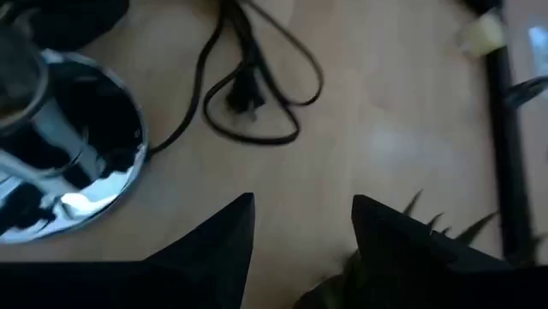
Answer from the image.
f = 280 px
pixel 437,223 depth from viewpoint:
10.3 in
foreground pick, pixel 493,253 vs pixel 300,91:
Pixel 300,91
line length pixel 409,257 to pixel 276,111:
6.4 in
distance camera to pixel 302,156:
8.4 in
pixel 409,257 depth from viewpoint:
2.7 in
